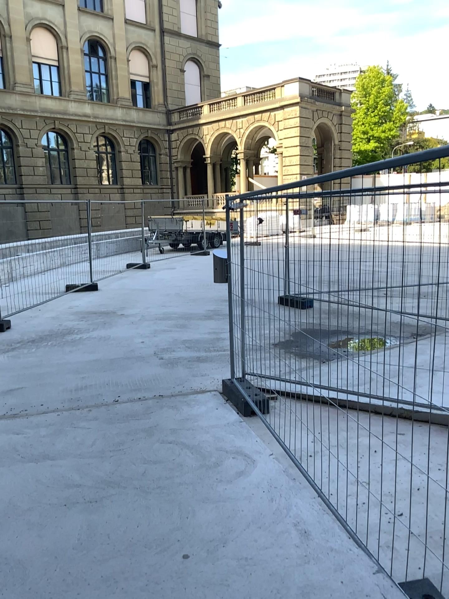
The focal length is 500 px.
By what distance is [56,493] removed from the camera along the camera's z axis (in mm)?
2885

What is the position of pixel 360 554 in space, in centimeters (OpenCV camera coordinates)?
(61, 117, 223)

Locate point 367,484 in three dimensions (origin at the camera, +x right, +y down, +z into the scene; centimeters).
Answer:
(93, 123, 321)

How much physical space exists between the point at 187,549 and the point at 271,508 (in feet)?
1.79

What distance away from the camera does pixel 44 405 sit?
465 centimetres

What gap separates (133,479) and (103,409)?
1534mm

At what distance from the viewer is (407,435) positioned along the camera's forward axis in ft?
12.3

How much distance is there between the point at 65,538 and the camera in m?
2.39

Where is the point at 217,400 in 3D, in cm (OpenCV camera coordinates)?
(-6, 102, 472)

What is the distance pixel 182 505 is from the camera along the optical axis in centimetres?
266

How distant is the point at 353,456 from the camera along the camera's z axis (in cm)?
357

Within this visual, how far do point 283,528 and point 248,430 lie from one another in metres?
1.49

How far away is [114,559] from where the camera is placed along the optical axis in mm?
2205

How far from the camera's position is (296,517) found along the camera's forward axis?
250 centimetres

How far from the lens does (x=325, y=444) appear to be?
149 inches
